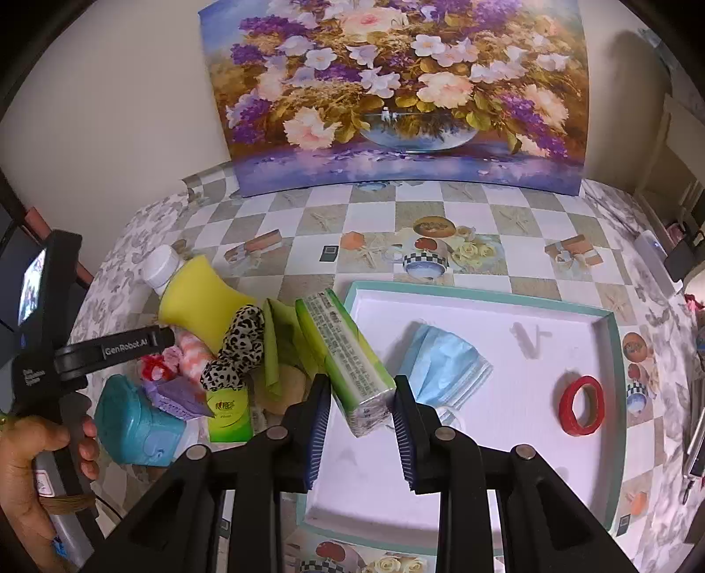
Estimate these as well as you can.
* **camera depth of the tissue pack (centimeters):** 11.0
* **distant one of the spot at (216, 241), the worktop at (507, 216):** spot at (216, 241)
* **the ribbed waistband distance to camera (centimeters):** no ribbed waistband visible
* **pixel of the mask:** (445, 365)
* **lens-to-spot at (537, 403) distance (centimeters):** 19.9
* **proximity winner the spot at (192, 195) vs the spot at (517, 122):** spot at (517, 122)
